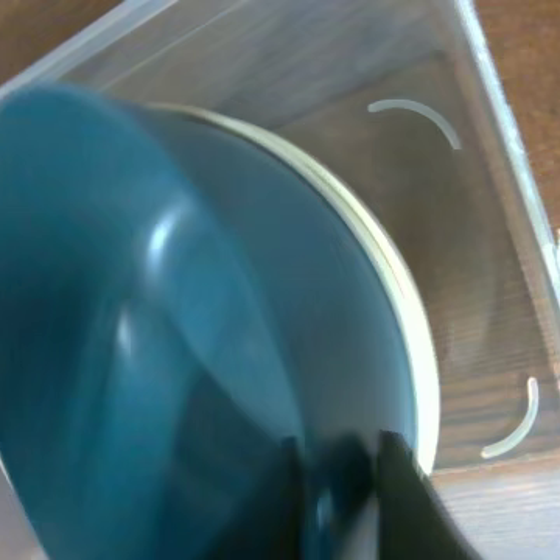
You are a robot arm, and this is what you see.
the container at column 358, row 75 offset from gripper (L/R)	1.2 centimetres right
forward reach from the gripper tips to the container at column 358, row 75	14.0 centimetres
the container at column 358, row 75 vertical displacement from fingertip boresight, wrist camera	6.2 centimetres up
